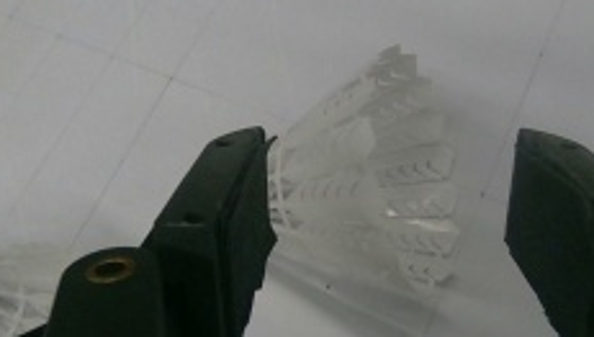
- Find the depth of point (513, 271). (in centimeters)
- I'd say 15.2 centimeters.
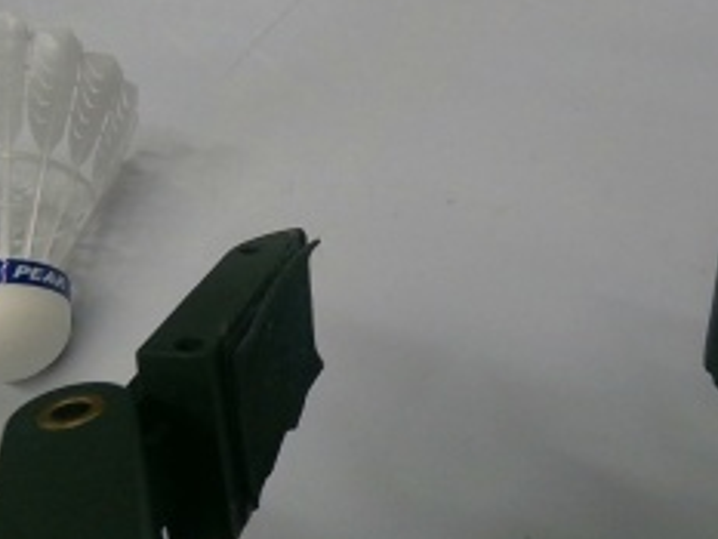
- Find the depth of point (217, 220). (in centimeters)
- I'd say 18.9 centimeters.
